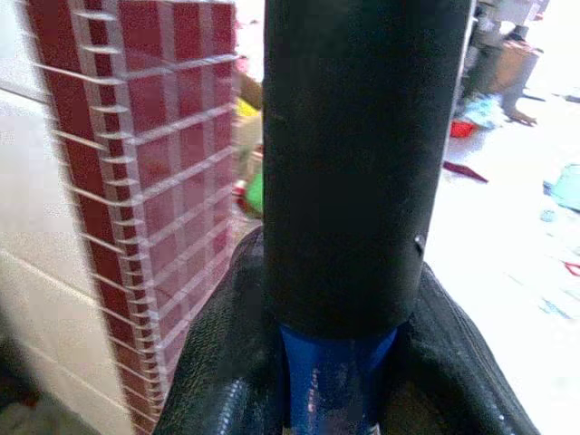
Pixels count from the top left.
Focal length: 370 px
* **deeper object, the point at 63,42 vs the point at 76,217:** The point at 76,217
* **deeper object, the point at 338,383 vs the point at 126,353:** The point at 126,353
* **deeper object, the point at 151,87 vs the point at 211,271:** The point at 211,271
